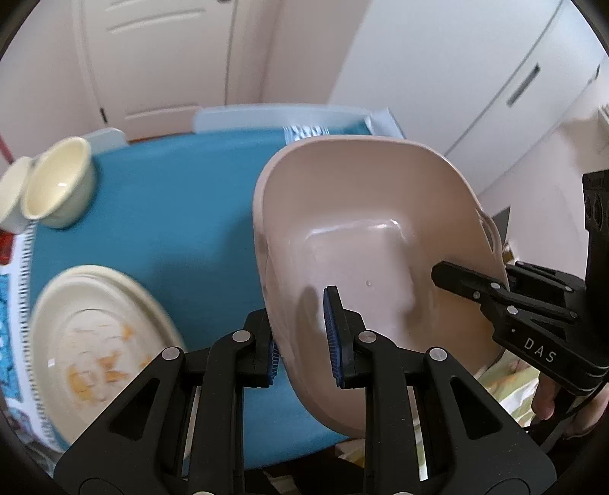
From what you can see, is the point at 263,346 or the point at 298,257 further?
the point at 298,257

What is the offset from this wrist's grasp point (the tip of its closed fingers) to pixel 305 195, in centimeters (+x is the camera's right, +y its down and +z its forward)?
(0.1, -6.1, 1.1)

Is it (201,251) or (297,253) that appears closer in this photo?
(297,253)

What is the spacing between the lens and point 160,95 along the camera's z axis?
0.917 m

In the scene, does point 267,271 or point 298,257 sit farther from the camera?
point 298,257

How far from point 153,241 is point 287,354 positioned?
0.199 metres

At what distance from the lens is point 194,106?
1.084 metres

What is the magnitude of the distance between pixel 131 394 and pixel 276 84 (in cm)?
104.3

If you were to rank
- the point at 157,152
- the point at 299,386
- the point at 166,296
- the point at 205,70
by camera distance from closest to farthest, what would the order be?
the point at 299,386 < the point at 166,296 < the point at 157,152 < the point at 205,70

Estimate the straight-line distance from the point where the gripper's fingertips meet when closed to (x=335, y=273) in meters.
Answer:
0.034

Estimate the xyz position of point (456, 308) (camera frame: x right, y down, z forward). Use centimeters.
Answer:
(11.5, 5.3, 14.3)

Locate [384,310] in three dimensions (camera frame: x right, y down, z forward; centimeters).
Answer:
(5.7, 5.0, 15.2)

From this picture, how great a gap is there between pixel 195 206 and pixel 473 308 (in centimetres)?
27.8

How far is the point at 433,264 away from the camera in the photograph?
0.163 metres

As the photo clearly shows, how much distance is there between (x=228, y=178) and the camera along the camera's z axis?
0.262 metres

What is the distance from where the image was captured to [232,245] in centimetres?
23.0

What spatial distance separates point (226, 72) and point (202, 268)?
122.1 centimetres

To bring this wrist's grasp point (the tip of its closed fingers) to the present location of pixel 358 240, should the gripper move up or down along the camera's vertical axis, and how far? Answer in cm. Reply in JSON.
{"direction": "up", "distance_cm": 3.4}

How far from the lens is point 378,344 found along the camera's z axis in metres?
0.071

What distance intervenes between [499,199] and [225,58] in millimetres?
1619

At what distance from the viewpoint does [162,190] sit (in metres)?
0.229

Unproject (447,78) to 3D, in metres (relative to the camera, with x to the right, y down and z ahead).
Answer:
(0.335, -0.375, 0.369)

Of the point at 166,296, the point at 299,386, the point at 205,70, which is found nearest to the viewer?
the point at 299,386

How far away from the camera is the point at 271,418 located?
0.548 feet

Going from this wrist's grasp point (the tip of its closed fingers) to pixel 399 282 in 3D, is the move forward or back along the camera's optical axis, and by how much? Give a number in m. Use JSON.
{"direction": "forward", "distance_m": 0.032}

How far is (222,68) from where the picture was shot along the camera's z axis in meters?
0.928

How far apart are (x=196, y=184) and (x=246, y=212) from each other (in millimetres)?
71
